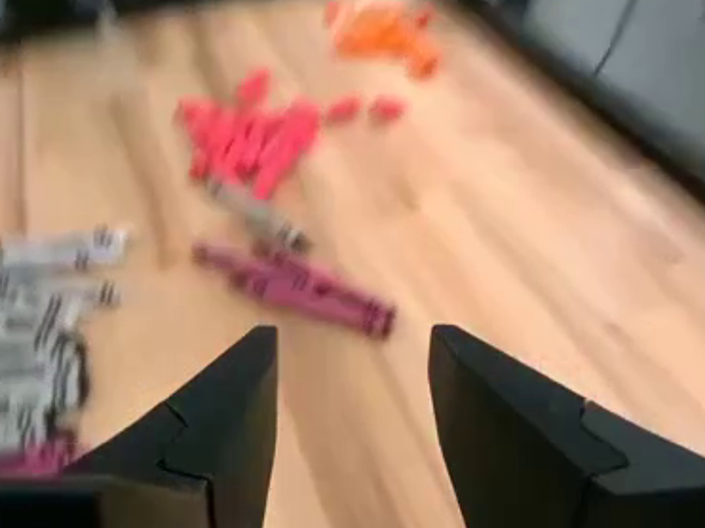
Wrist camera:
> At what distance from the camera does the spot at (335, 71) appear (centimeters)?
49.4 cm
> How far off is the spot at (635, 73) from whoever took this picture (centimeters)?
215.7 cm
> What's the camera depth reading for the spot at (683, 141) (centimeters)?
41.1 cm
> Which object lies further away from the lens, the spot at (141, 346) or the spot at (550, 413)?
the spot at (141, 346)
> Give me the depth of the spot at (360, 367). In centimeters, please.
30.1 cm
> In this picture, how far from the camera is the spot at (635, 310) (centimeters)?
33.3 cm
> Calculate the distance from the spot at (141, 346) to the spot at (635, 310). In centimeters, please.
25.4 cm
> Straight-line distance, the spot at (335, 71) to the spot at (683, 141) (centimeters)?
25.3 cm
